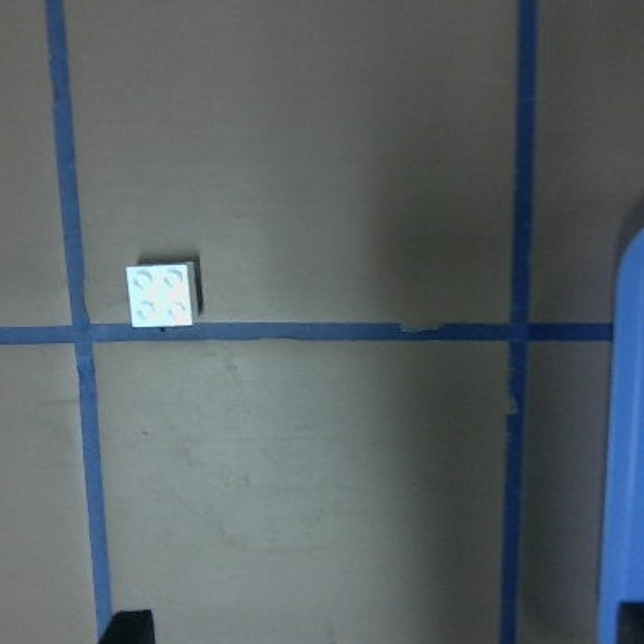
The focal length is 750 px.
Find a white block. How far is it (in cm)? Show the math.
Position in the image: (163, 300)
Edges: (128, 298), (196, 293)
Span in pixels = √((196 - 128)² + (298 - 293)²) = 68 px
Real span ≈ 3.5 cm
Depth = focal length · real span / span in pixels = 750 · 3.5 / 68 = 38.6 cm
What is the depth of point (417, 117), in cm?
39.3
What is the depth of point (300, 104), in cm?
39.3
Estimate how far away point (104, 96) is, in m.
0.395
